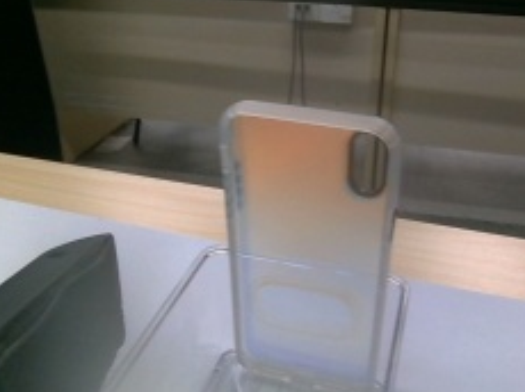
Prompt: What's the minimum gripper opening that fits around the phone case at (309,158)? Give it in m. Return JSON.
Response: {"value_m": 0.072}

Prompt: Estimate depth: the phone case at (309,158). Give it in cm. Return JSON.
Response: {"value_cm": 19.8}

